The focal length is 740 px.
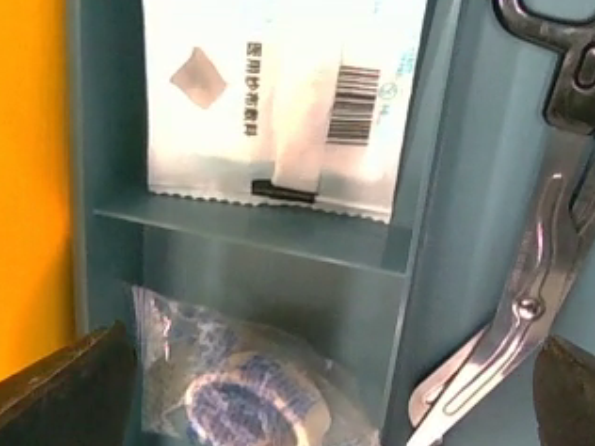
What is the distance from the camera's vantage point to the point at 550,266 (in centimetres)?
17.1

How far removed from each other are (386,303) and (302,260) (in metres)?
0.024

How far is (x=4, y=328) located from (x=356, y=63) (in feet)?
0.311

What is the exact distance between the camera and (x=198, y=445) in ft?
0.721

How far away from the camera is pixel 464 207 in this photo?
17.4 cm

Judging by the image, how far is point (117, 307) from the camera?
0.194 m

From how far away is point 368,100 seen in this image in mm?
163

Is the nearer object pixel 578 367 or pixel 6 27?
pixel 578 367

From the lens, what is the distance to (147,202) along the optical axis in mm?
180

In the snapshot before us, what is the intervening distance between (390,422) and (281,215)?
6.6 cm

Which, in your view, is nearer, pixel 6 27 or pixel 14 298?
pixel 6 27

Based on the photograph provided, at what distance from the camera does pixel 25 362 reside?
0.172 m

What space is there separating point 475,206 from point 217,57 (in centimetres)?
6.8

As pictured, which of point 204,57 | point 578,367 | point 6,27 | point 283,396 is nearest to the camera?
point 578,367

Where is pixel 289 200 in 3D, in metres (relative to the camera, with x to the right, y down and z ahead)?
(-0.002, -0.005, 0.180)

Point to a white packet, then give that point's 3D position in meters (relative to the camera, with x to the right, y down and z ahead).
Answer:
(287, 10), at (-0.002, -0.044, 0.155)

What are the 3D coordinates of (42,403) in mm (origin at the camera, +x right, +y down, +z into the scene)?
(-37, 26, 108)

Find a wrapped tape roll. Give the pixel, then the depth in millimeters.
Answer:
[243,414], 191 millimeters

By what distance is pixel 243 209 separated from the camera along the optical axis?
0.182 metres
